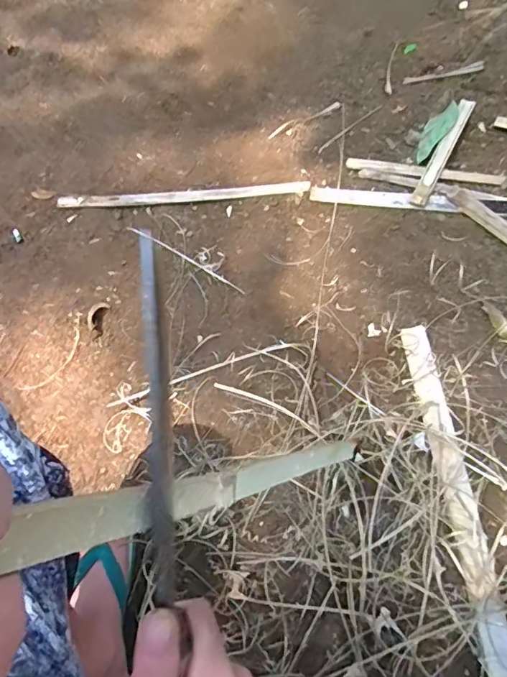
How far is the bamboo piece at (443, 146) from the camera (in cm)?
89.2
